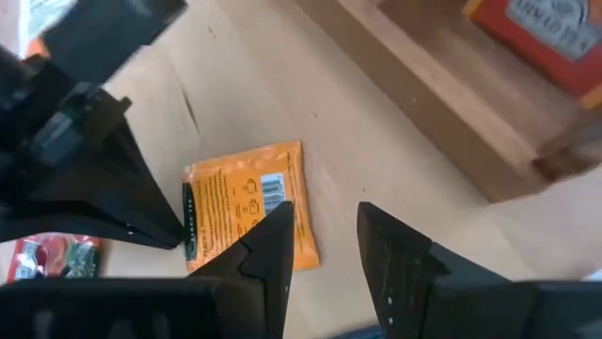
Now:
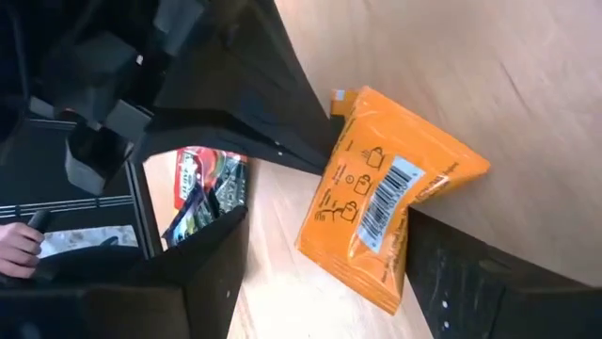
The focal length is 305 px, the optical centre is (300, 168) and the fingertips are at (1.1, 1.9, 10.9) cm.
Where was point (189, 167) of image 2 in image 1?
[28, 258]
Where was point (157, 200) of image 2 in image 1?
out of view
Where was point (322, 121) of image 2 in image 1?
[165, 207]
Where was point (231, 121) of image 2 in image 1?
[89, 210]
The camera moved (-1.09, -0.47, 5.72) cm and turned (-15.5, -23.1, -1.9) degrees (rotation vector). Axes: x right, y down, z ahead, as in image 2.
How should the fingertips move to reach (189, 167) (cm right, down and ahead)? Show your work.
In image 1: (28, 258)
Lens distortion: small, but the shift is too small to rely on once the turn is undone
Depth: about 21.0 cm
Right of the camera = (x - centre x) * depth / focal length = (189 - 300) * 21.0 / 305 = -7.6 cm
Down from the camera = (y - centre y) * depth / focal length = (167 - 168) * 21.0 / 305 = -0.1 cm
Offset = (right, down, depth) - fingertips = (-7.6, -0.1, 21.0) - (1.1, 1.9, 10.9) = (-8.7, -2.0, 10.1) cm
Would closing now pinch that exact spot? no
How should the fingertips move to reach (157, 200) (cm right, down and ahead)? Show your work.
In image 1: out of view, so can't triangulate
Depth: about 26.2 cm
Right of the camera = (x - centre x) * depth / focal length = (157 - 300) * 26.2 / 305 = -12.3 cm
Down from the camera = (y - centre y) * depth / focal length = (200 - 168) * 26.2 / 305 = 2.7 cm
Offset = (right, down, depth) - fingertips = (-12.3, 2.7, 26.2) - (1.1, 1.9, 10.9) = (-13.4, 0.8, 15.3) cm
Would closing now pinch that exact spot? no
